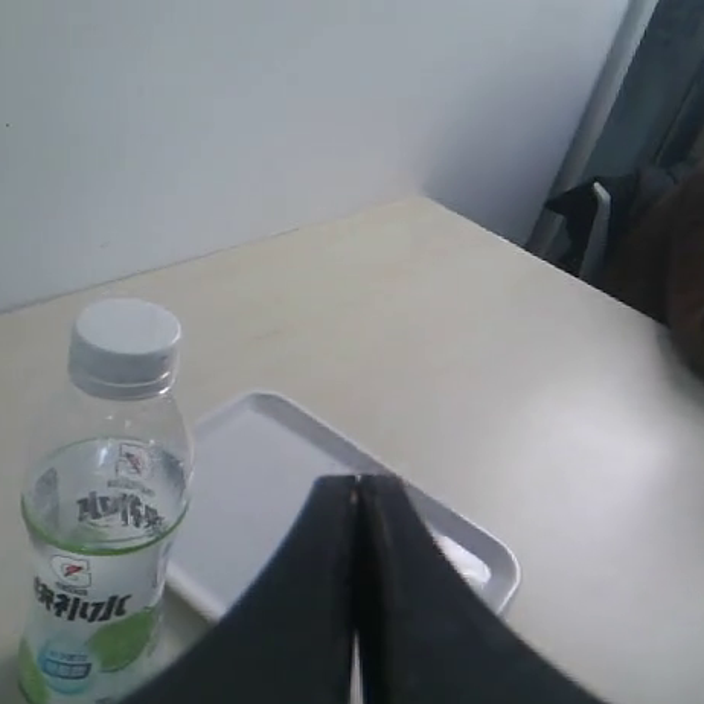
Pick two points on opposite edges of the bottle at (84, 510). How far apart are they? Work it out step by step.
Actual size ≈ 6.6 cm
Opposite edges: (21, 505), (183, 520)
Size in pixels = √((183 - 21)² + (520 - 505)²) = 163 px
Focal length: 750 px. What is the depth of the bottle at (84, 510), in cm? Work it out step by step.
Depth = focal length × actual size / size in pixels = 750 × 6.6 / 163 = 30.4 cm
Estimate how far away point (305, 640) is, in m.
0.07
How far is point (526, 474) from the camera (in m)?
0.63
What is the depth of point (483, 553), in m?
0.54
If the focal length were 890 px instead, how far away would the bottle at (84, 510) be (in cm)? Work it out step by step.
Depth = focal length × actual size / size in pixels = 890 × 6.6 / 163 = 36.0 cm
